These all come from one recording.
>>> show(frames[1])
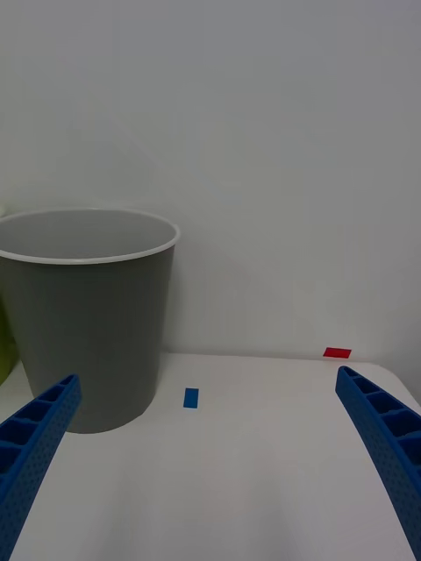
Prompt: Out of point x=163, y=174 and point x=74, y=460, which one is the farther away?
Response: Point x=163, y=174

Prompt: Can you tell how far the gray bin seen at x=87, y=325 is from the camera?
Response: 33.1 cm

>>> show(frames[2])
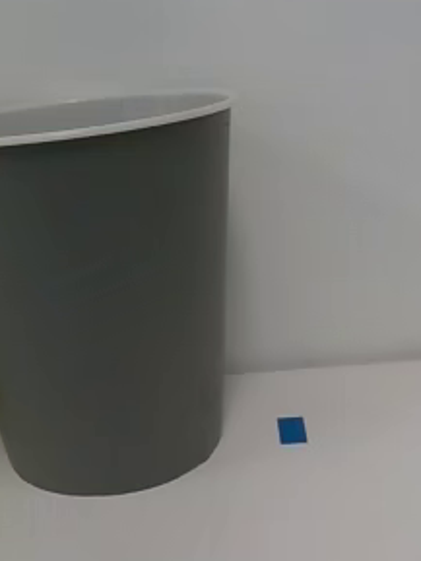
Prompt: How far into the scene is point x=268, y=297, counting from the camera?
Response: 62.9 cm

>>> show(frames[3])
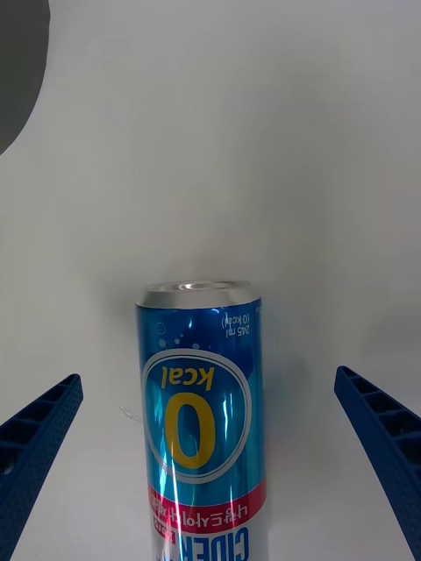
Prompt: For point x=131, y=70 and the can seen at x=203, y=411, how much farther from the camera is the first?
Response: 5.0 cm

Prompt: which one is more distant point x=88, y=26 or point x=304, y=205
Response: Point x=88, y=26

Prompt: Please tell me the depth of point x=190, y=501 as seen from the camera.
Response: 12.9 cm

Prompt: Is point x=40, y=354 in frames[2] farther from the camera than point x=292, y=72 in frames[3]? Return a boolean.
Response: True

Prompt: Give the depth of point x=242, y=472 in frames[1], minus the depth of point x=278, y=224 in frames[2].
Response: -23.5 cm

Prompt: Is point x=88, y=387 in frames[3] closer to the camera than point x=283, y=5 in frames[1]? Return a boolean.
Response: True

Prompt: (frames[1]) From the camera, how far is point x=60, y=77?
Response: 40.5 cm

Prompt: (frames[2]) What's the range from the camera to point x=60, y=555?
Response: 41.8 cm

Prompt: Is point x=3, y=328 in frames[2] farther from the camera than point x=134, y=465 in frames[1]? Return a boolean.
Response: True

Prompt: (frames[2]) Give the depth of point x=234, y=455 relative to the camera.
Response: 51.4 cm

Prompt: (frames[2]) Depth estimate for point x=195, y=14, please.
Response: 55.9 cm

